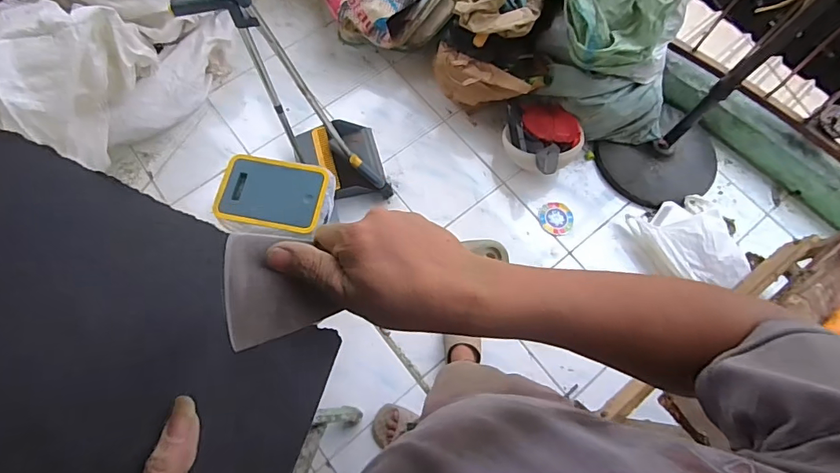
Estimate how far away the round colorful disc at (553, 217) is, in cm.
145.5
